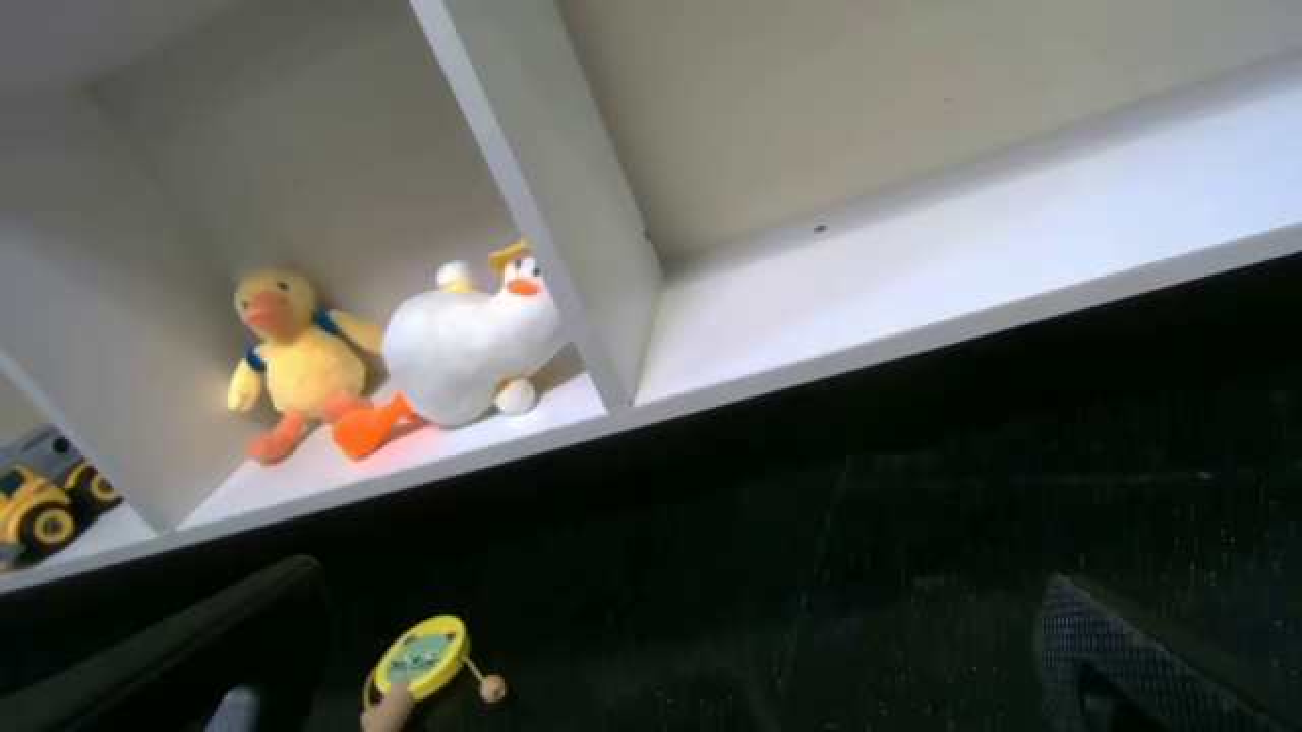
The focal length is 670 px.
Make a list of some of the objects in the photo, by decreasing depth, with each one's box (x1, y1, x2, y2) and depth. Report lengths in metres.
1. yellow toy truck: [0, 425, 122, 563]; 0.456 m
2. yellow plush duck: [228, 270, 382, 464]; 0.450 m
3. white plush duck: [334, 240, 566, 460]; 0.351 m
4. yellow rattle drum: [362, 616, 507, 732]; 0.339 m

